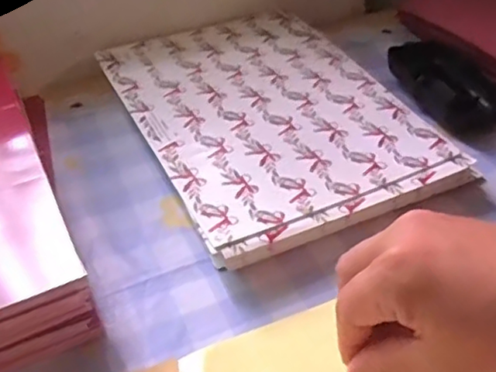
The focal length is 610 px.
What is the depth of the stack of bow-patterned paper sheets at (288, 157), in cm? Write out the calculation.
Edge pixels: (211, 260), (475, 159)
Actual size ~ 20.9 cm
Size in the image = sqrt((475 - 211)**2 + (260 - 159)**2) = 283 px
Depth = focal length * actual size / size in the image = 610 * 20.9 / 283 = 45.0 cm
